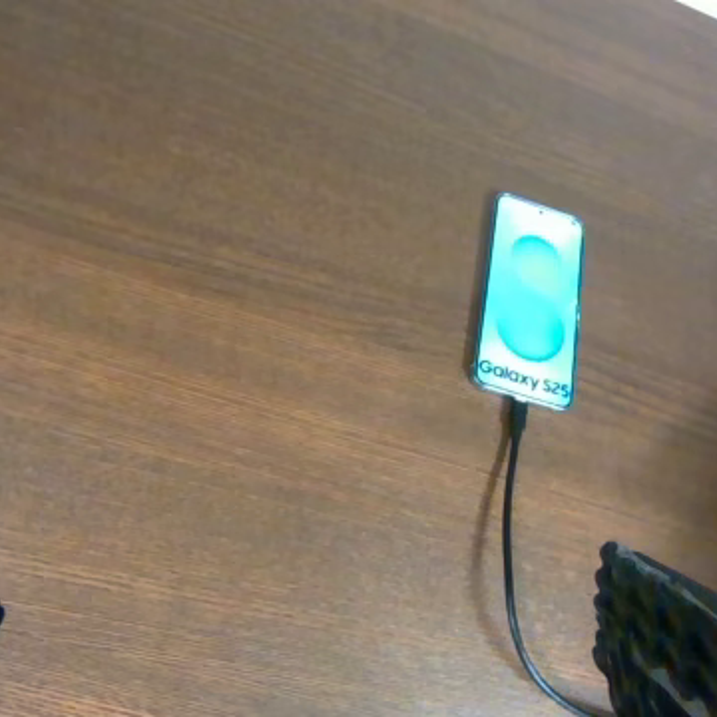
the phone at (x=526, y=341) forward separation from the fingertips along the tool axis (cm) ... 31.3
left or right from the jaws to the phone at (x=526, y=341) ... right
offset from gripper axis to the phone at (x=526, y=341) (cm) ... right by 14.7 and down by 10.3
